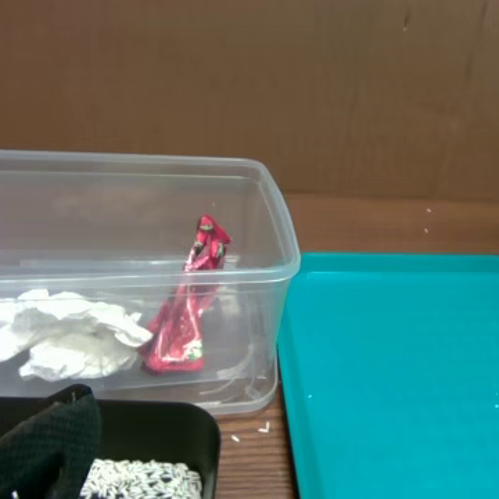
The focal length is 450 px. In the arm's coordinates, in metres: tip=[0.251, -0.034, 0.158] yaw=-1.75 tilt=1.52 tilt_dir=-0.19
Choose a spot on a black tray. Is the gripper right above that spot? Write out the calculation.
Black tray: pixel (165, 431)
Where the gripper would land: below the picture
Offset right in the picture ≈ -0.063 m
Offset up in the picture ≈ 0.099 m
Picture right, in the arm's axes = (cos(yaw), sin(yaw)) = (cos(-1.75), sin(-1.75)) = (-0.178, -0.984)
Picture up, in the arm's axes = (-sin(yaw), cos(yaw)) = (0.984, -0.178)
Move = offset right × picture right + offset up × picture up = -0.063 × (-0.178, -0.984) + 0.099 × (0.984, -0.178) = (0.109, 0.044) m
Goal = tip + move = (0.251, -0.034) + (0.109, 0.044) = (0.360, 0.010) m
Length of the move = √(0.109² + 0.044²) = 0.118 m
Lined up (within 0.02 m)? 0.118 ≥ 0.02, so no
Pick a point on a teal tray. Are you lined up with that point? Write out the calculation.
Teal tray: pixel (430, 340)
Where the gripper would land: below the picture
Offset right in the picture ≈ 0.121 m
Offset up in the picture ≈ 0.231 m
Picture right, in the arm's axes = (cos(yaw), sin(yaw)) = (cos(-1.75), sin(-1.75)) = (-0.178, -0.984)
Picture up, in the arm's axes = (-sin(yaw), cos(yaw)) = (0.984, -0.178)
Move = offset right × picture right + offset up × picture up = 0.121 × (-0.178, -0.984) + 0.231 × (0.984, -0.178) = (0.206, -0.160) m
Goal = tip + move = (0.251, -0.034) + (0.206, -0.160) = (0.457, -0.194) m
Length of the move = √(0.206² + (-0.160)²) = 0.261 m
Lined up (within 0.02 m)? 0.261 ≥ 0.02, so no
